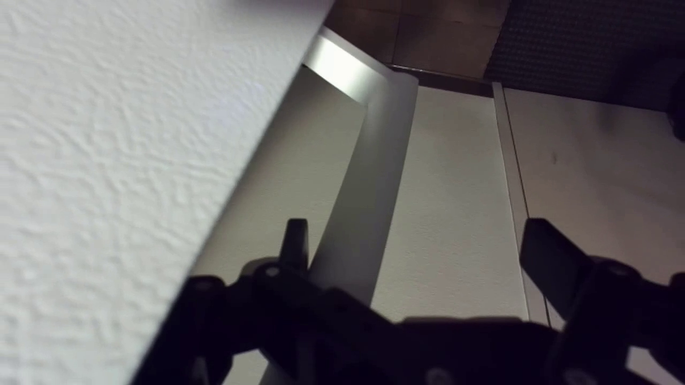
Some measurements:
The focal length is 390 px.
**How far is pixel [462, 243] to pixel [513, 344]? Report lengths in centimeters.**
About 94.9cm

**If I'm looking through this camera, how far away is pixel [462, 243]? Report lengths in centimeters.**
About 99.7cm

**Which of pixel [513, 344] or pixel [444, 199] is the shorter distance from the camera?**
Pixel [513, 344]

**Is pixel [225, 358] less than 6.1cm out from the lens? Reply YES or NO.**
NO

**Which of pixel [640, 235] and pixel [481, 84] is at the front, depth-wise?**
Pixel [640, 235]

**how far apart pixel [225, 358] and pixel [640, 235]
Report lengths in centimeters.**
About 127.7cm

